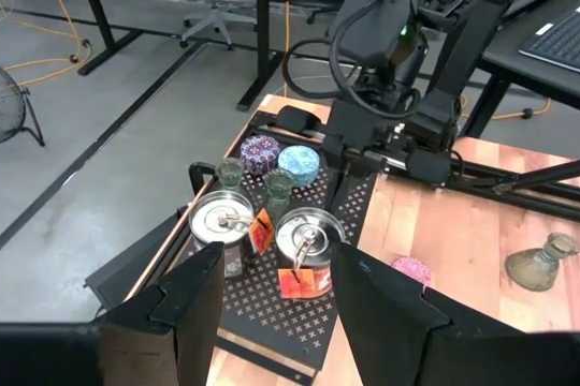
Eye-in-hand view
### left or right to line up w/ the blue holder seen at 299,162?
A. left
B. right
B

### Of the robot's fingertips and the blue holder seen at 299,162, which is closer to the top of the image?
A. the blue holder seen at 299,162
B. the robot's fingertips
A

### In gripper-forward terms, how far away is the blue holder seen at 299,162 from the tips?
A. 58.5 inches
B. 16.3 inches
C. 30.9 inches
B

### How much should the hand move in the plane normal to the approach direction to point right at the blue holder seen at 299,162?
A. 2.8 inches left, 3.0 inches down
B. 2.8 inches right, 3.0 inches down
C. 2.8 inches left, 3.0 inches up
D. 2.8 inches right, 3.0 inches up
B

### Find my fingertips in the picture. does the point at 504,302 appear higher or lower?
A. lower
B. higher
A

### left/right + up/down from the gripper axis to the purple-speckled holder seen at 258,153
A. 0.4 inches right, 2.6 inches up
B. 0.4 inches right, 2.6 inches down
B

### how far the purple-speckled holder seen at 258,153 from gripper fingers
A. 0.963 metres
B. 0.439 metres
B

